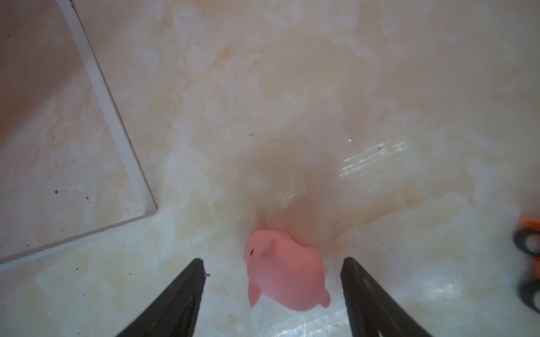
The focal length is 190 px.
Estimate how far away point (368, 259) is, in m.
0.107
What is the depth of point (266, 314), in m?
0.121
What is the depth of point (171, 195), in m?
0.142
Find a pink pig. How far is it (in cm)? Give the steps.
Position in the image: (285, 268)
Edge pixels: (247, 274), (323, 265)
Apparent size = √((323 - 247)² + (274 - 265)²) = 77 px
True size ≈ 3.9 cm
Distance = focal length × true size / apparent size = 190 × 3.9 / 77 = 9.6 cm
